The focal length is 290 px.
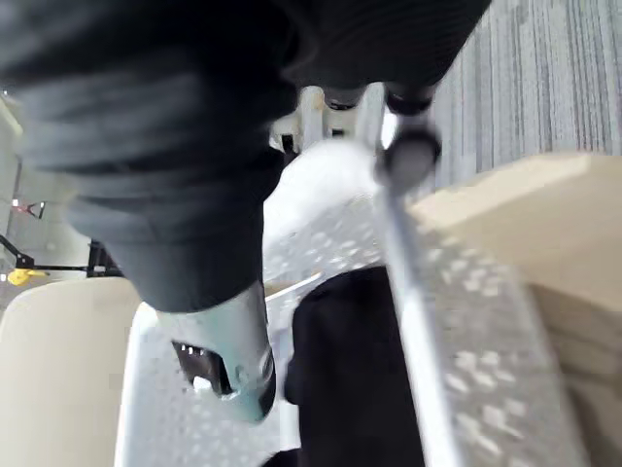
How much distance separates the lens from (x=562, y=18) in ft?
1.58

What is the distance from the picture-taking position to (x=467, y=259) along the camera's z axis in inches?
4.67

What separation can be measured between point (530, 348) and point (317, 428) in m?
0.11

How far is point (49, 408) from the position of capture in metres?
0.29

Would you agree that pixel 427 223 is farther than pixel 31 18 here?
Yes

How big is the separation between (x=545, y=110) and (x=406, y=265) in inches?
23.44

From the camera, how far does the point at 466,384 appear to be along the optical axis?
0.310 ft

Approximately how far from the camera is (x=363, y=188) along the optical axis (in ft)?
0.40

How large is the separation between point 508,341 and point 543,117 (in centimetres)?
58.0

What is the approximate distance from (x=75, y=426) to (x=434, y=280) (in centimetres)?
37.5

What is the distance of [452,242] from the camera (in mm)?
122

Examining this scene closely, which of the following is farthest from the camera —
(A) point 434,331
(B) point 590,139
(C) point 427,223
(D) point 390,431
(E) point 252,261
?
(B) point 590,139

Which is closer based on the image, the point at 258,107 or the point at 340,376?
the point at 258,107

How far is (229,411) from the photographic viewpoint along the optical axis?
0.08 m

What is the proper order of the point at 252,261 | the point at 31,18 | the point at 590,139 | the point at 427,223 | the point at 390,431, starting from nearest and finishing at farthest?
the point at 31,18 < the point at 252,261 < the point at 390,431 < the point at 427,223 < the point at 590,139

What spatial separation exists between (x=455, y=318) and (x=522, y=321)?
0.03 m

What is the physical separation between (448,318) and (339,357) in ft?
0.29

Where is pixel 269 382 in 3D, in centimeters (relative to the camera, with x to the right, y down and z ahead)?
(-1.0, 4.1, 8.6)

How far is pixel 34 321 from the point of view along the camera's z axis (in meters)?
0.32

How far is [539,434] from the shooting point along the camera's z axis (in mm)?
97

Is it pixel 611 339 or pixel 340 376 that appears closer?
pixel 611 339

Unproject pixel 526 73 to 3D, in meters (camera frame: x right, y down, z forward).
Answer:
(0.407, -0.310, 0.528)

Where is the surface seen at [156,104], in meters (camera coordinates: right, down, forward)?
(-0.020, -0.019, 0.039)
